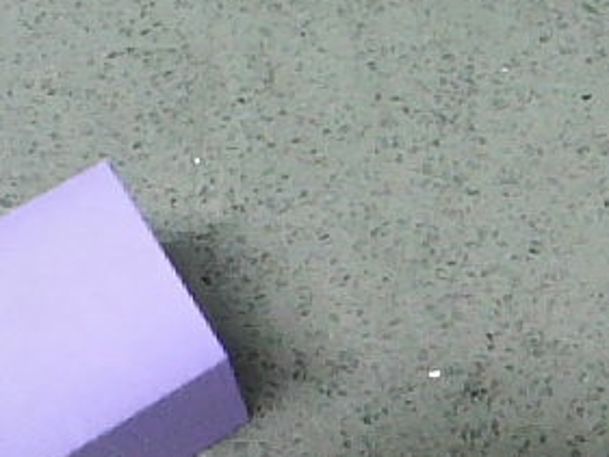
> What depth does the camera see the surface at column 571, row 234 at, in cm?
roughly 31.3 cm
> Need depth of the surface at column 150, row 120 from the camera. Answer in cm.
roughly 33.4 cm
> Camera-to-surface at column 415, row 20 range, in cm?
roughly 34.5 cm
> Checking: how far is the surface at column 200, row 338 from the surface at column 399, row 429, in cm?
roughly 7.6 cm
